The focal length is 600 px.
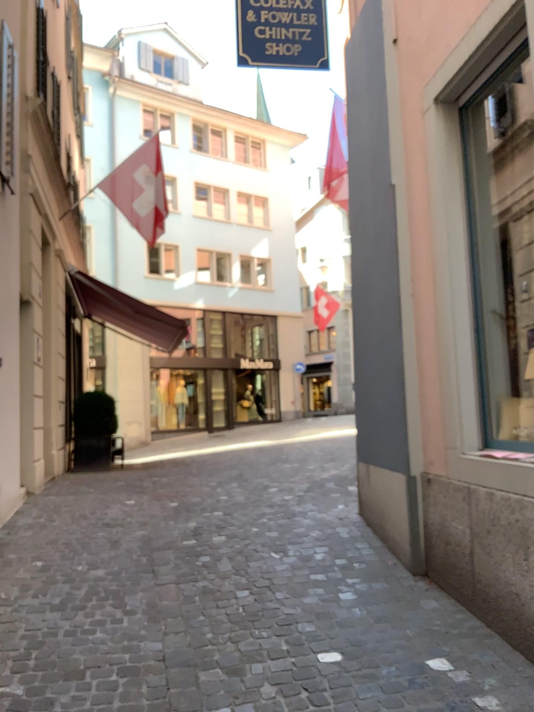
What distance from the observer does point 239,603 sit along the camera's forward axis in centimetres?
330

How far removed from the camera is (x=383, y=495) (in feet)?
13.9

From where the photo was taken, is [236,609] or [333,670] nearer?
[333,670]

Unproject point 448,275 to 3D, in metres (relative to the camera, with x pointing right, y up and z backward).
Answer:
(1.02, 0.45, -3.41)

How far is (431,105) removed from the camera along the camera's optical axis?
3533 mm

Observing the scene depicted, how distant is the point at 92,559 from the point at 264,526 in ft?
4.32

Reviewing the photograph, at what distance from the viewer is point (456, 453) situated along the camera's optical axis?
129 inches

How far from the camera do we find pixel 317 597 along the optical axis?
3.33 meters

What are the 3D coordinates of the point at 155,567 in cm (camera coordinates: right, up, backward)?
(-72, -137, -385)

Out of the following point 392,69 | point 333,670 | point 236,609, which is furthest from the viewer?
point 392,69

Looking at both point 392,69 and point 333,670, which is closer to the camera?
point 333,670

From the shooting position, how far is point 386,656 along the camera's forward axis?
2680 millimetres

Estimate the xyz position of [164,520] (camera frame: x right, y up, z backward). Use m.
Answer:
(-0.84, -1.34, -4.85)

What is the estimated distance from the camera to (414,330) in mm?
3797

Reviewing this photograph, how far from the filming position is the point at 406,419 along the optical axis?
3.83m

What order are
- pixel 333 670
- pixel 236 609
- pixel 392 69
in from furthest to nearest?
pixel 392 69
pixel 236 609
pixel 333 670

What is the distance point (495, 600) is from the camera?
9.28 ft

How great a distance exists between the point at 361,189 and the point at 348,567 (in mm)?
2606

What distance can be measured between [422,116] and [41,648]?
354 cm

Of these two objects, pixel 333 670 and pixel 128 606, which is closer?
pixel 333 670

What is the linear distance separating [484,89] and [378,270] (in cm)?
134

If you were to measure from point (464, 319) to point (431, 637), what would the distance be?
1.63m

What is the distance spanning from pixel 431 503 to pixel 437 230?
1.60 meters
